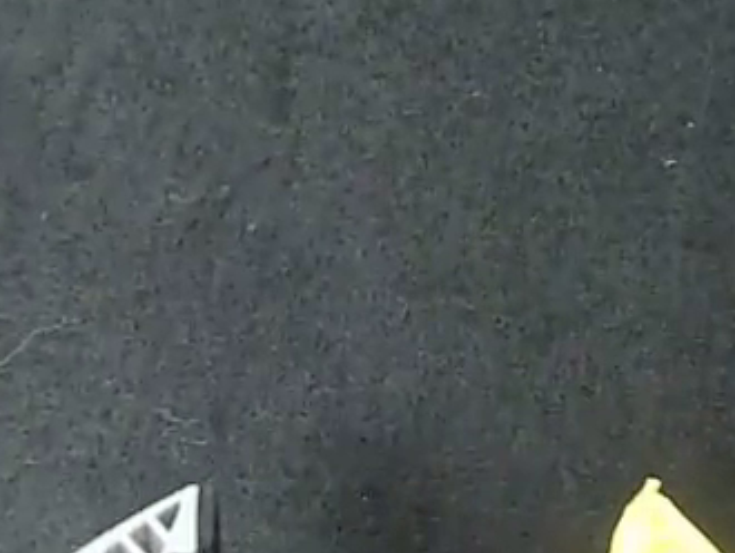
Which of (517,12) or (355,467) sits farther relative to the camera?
(517,12)

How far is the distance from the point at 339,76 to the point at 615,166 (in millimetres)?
49

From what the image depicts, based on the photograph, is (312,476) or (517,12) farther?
(517,12)

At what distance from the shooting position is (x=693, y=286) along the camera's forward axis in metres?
0.17

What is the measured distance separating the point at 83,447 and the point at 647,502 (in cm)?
8.8

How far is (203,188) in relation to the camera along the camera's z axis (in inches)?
6.83

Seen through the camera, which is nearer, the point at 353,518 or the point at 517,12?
the point at 353,518

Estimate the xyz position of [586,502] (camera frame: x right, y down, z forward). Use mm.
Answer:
(35, 36, 164)

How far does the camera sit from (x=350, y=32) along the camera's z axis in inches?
7.16

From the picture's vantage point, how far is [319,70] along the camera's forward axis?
18.0 cm

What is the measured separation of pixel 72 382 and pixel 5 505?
0.075 ft

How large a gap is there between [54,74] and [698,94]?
111 mm

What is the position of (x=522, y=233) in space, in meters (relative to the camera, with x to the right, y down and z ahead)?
(0.026, -0.007, 0.174)

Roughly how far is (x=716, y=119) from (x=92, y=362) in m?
0.11

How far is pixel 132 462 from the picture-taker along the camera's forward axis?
161 millimetres

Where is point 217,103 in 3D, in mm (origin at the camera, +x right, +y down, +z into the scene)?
(-26, -30, 177)

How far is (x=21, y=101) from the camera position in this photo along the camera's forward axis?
0.18m

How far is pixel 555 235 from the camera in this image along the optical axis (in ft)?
0.57

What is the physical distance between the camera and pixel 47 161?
0.17 metres

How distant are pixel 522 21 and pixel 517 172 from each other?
0.090ft

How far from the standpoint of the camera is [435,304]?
0.560 feet
